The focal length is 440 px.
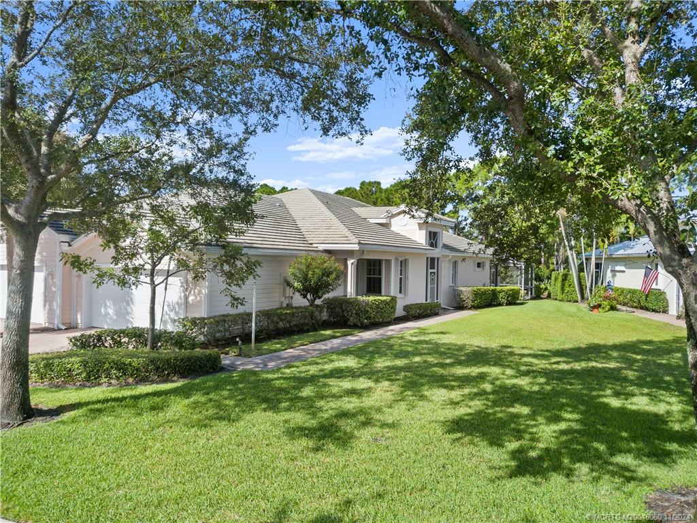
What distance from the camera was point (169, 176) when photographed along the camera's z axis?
26.5 ft

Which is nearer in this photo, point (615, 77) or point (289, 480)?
point (289, 480)

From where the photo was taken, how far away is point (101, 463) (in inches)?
198

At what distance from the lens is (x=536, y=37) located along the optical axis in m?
7.57

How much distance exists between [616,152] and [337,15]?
4.26 metres

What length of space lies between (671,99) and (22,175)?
1103 centimetres

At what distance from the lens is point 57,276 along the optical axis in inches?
577

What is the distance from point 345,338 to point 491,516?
10.00 metres

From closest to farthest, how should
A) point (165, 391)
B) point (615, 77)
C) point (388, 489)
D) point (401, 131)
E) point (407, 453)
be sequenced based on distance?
point (388, 489) → point (407, 453) → point (615, 77) → point (165, 391) → point (401, 131)

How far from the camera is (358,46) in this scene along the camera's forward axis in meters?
6.95

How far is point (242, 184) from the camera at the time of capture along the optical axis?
9.22 metres

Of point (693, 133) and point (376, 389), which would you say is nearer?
point (693, 133)

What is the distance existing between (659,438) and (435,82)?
19.5 ft

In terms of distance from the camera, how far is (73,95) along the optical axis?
270 inches

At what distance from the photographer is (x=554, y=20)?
27.3ft

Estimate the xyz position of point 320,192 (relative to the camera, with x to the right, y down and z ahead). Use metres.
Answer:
(-1.51, -3.78, 24.02)

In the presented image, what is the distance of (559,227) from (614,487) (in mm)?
25044

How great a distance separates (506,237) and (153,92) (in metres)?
21.6

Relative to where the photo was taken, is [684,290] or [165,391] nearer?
[684,290]

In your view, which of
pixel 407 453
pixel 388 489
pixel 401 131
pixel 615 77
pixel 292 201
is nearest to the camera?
pixel 388 489

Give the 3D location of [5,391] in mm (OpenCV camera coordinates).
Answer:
(-4968, 1886, 6355)

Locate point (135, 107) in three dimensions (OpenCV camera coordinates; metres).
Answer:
(-3.82, -2.76, 7.87)

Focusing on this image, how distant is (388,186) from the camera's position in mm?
45188
